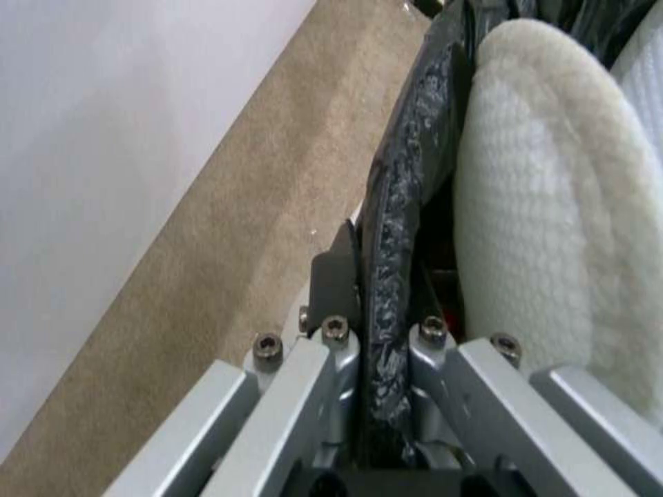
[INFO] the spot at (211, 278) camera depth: 511mm
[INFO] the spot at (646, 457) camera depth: 63mm
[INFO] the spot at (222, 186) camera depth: 579mm
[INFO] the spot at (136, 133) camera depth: 338mm
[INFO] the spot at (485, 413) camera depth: 77mm
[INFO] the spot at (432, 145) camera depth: 125mm
